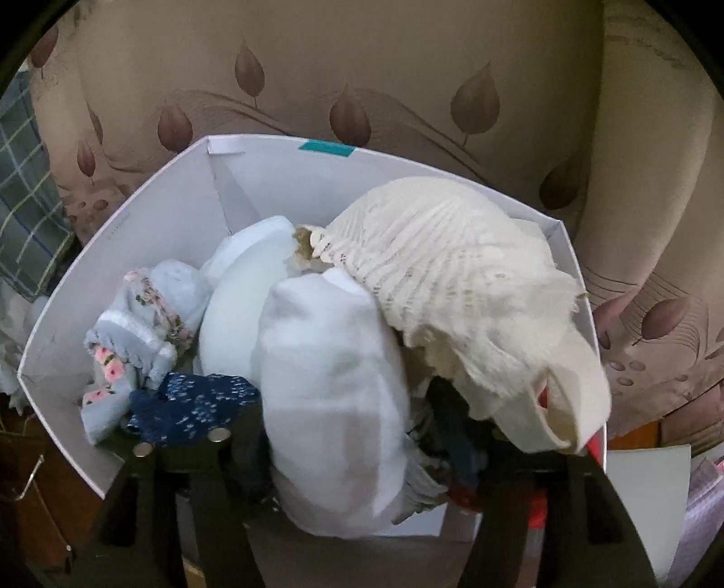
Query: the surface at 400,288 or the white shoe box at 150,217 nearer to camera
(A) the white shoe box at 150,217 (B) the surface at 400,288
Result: B
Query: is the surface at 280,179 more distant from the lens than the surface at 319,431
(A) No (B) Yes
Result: B
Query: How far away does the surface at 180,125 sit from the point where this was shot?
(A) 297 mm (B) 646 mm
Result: A
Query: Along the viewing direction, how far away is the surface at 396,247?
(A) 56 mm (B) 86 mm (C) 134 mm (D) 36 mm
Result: B
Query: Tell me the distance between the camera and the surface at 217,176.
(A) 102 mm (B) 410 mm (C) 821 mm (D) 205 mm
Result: D
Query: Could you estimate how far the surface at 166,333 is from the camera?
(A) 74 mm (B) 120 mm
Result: B
